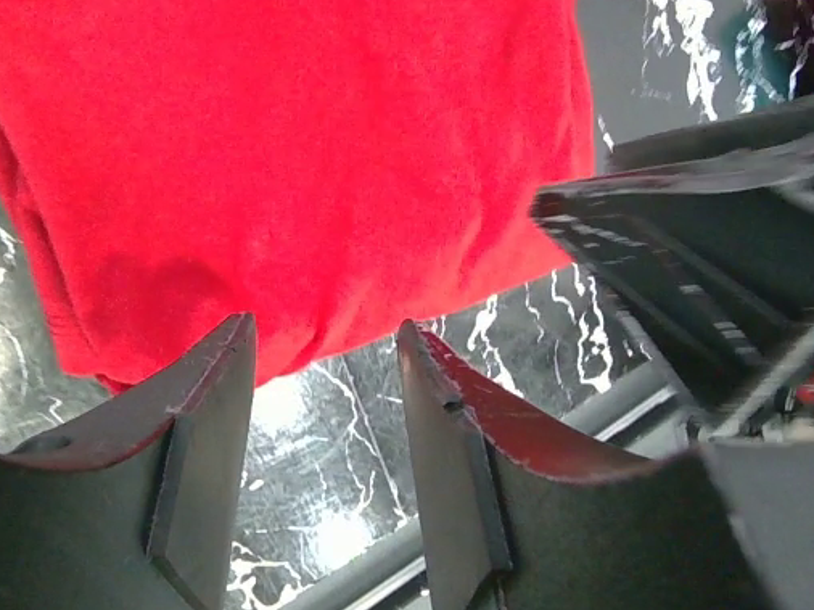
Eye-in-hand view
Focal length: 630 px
**Question:** quick check: the red cloth at [285, 92] left or right of the tool tip
Tell me briefly.
**Answer:** Going by the photo, left.

**Question:** Teleop check — nudging the hand 27 centimetres forward, would it still be short of the red cloth at [285, 92]? True or false?
**Answer:** False

